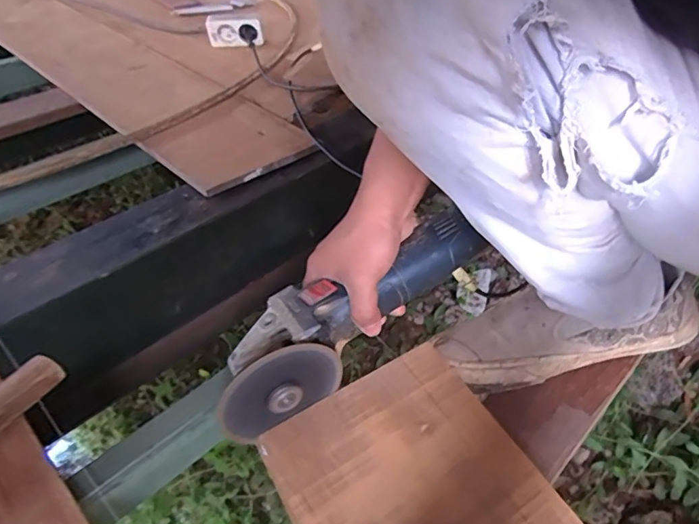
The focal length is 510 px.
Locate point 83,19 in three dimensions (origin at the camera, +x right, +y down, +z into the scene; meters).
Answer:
(-0.550, -0.519, 1.208)

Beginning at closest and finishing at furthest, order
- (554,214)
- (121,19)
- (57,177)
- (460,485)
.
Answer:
1. (554,214)
2. (460,485)
3. (57,177)
4. (121,19)

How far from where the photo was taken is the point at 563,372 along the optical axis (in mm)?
473

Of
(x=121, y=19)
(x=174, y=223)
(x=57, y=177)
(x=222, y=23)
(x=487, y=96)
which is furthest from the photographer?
(x=121, y=19)

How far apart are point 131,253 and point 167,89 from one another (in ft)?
1.375

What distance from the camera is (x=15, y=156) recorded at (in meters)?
0.956

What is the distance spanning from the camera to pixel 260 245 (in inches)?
33.22

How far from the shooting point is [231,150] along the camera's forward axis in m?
0.802

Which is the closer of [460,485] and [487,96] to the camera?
[487,96]

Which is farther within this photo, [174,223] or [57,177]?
[57,177]

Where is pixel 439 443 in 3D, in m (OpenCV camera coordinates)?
(0.076, 0.149, 0.415)

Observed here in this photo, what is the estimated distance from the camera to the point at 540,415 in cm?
45.0

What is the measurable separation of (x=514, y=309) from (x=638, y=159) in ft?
0.823

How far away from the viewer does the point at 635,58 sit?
22.9 cm

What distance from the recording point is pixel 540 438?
1.423ft

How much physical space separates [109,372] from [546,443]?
23.62 inches

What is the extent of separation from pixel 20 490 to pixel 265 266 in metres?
0.470

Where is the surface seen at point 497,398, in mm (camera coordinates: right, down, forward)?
(142, 129, 467)

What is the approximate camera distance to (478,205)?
0.322 meters

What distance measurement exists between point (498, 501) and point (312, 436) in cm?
15.7

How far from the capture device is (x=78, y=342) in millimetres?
719

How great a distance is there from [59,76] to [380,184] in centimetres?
83.6

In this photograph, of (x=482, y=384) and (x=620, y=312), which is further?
(x=482, y=384)
